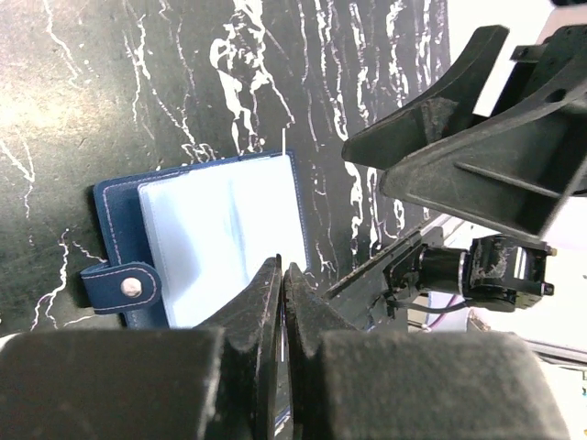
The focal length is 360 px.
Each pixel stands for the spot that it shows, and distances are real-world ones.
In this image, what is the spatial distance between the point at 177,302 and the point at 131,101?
0.111 metres

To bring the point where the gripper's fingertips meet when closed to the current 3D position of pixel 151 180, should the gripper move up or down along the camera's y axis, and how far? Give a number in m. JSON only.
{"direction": "up", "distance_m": 0.042}

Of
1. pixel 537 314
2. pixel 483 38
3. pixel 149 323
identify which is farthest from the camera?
pixel 537 314

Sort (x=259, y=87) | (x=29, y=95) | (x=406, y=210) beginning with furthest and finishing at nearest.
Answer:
(x=406, y=210) → (x=259, y=87) → (x=29, y=95)

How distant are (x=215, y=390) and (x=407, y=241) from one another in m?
0.474

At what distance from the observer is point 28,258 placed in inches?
6.25

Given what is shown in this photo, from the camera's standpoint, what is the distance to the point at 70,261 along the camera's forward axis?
6.75 inches

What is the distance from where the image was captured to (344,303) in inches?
14.55

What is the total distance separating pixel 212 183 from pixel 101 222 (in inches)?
2.67

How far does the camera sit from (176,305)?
7.44 inches

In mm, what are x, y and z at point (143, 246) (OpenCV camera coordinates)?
(-77, 13, 193)

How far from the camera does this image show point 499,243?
422 mm

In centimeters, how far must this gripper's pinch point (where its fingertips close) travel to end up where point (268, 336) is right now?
7.4

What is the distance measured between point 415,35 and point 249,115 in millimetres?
361

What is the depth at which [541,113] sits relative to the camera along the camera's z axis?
5.94 inches

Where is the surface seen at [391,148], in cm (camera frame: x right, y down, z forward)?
(6.6, -4.7, 22.7)

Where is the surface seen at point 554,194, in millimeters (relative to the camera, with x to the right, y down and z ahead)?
(122, -13, 162)

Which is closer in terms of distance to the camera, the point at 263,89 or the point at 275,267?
the point at 275,267

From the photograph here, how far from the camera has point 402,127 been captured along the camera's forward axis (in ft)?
0.731

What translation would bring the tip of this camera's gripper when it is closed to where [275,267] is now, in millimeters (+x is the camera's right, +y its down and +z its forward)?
(-2, -2, -14)

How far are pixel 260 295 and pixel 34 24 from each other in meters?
0.161

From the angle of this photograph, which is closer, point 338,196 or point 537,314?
point 338,196

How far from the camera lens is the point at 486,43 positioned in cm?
21.4

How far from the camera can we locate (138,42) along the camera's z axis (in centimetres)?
19.5

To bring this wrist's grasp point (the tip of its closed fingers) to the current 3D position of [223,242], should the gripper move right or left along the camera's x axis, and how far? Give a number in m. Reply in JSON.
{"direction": "left", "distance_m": 0.039}

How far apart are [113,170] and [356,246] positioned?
25.8cm
